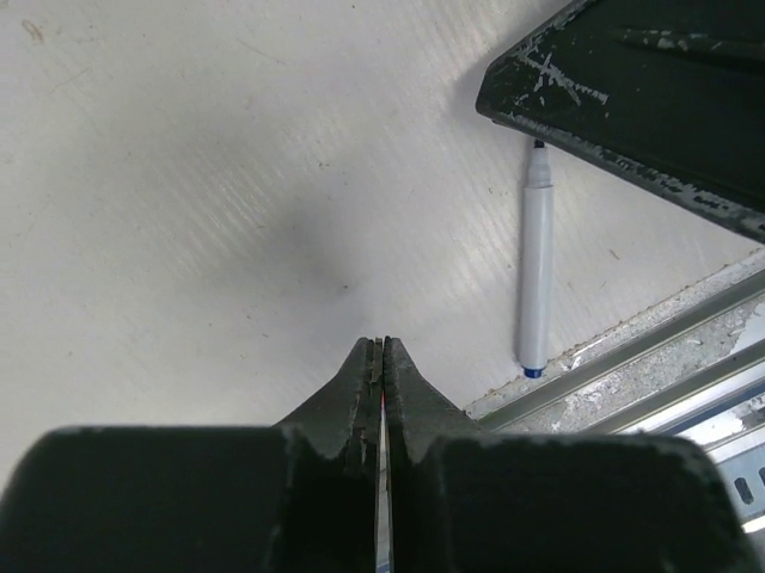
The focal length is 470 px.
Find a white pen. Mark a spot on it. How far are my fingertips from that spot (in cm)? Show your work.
Where the fingertips would meet: pixel (383, 348), depth ≈ 14.9 cm
White pen: pixel (538, 193), depth ≈ 15.8 cm
Forward = object depth - fingertip depth = 15.8 - 14.9 = 0.9 cm
Right of the fingertips ≈ 5.2 cm
Down from the fingertips ≈ -5.1 cm
Total distance = √(forward² + right² + down²) = √(0.9² + 5.2² + (-5.1)²) = 7.3 cm
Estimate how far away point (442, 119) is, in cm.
14.9
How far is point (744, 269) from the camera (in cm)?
17.2
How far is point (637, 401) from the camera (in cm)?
19.5
